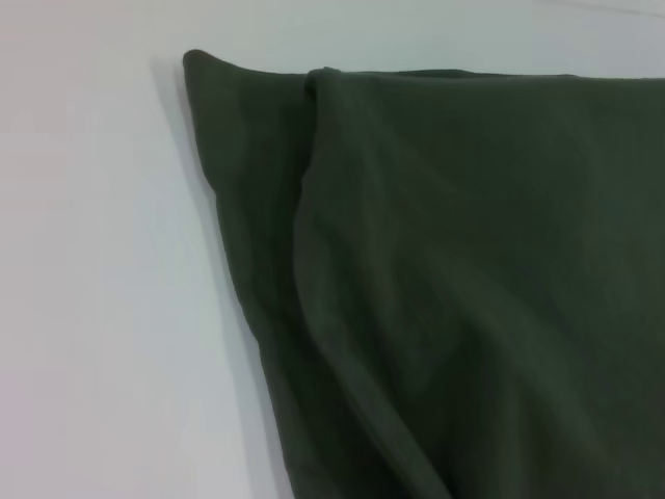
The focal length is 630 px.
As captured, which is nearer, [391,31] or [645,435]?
[645,435]

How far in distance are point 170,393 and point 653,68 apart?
34.4 centimetres

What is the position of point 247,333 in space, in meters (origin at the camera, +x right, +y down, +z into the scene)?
(-0.026, 0.027, 0.215)

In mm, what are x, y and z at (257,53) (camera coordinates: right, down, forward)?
(-30, -89, 284)

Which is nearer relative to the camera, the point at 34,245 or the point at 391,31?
the point at 34,245

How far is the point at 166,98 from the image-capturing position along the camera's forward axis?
0.838 feet

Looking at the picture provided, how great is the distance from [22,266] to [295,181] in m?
0.104

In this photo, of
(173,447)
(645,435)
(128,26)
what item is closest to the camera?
(173,447)

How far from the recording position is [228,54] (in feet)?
0.913

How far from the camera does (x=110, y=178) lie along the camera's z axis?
0.229 m

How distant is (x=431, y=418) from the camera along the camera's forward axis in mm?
204

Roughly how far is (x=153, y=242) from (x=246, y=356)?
2.04 inches

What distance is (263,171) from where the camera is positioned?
0.827 feet

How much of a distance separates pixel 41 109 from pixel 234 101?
0.240ft

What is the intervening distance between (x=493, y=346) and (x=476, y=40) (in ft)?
0.655

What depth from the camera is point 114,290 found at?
0.208 meters

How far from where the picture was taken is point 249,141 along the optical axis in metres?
0.257

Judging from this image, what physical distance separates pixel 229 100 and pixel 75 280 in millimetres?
100

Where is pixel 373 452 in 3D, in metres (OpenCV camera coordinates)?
(0.016, 0.065, 0.206)

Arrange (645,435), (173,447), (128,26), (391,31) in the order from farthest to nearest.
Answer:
(391,31) > (128,26) > (645,435) > (173,447)

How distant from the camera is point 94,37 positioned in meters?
0.259

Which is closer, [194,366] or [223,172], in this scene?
[194,366]

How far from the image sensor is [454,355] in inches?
8.06
